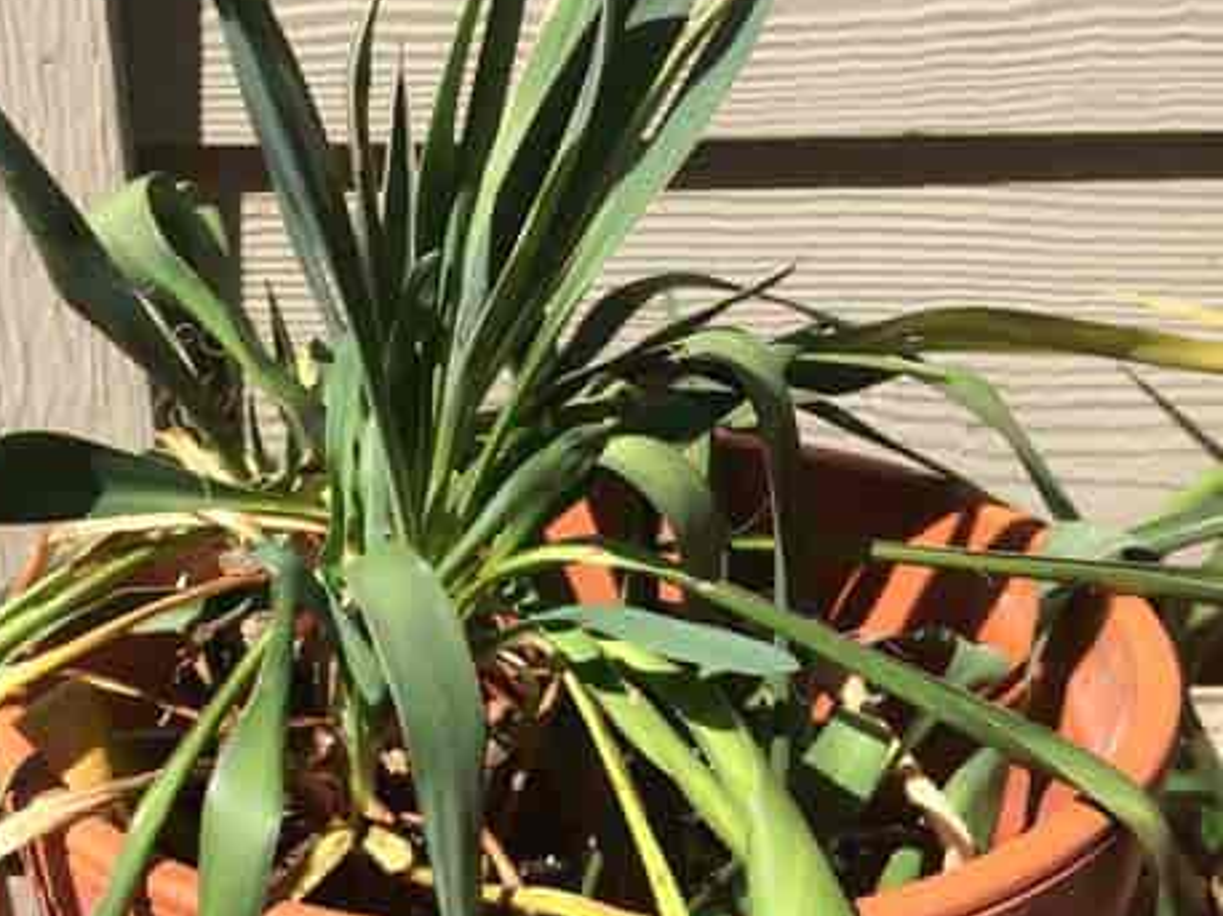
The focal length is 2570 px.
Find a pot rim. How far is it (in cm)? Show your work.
Pixel: (882, 914)
Edge pixels: (73, 850), (1170, 746)
Apparent span = √((1170 − 73)² + (850 − 746)²) = 1102 px
Actual span ≈ 28.1 cm
Depth = focal length × actual span ÷ apparent span = 2570 × 28.1 ÷ 1102 = 65.5 cm
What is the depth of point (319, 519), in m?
0.750
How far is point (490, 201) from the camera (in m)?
0.730
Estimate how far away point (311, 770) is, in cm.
74.8
